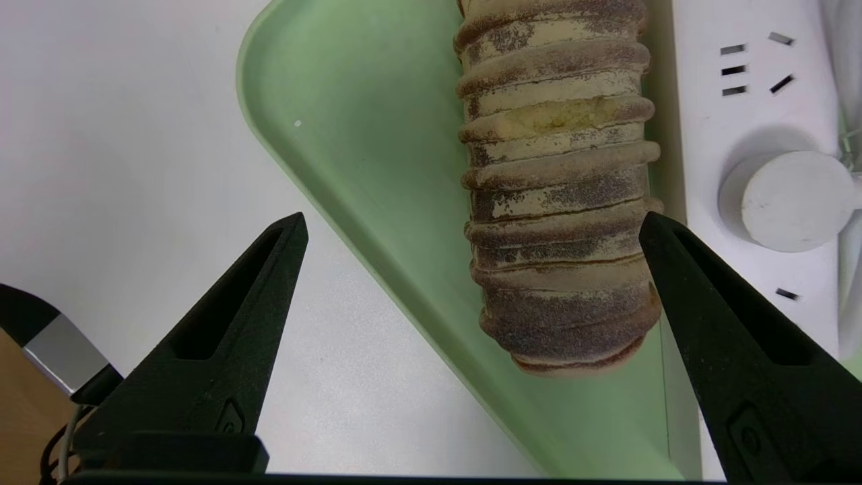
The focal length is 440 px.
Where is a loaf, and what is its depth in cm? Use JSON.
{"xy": [552, 54], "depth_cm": 13.0}
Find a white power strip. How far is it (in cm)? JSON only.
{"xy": [741, 83], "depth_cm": 13.8}
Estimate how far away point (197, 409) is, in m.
0.065
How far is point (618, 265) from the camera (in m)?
0.141
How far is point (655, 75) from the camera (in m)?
0.149
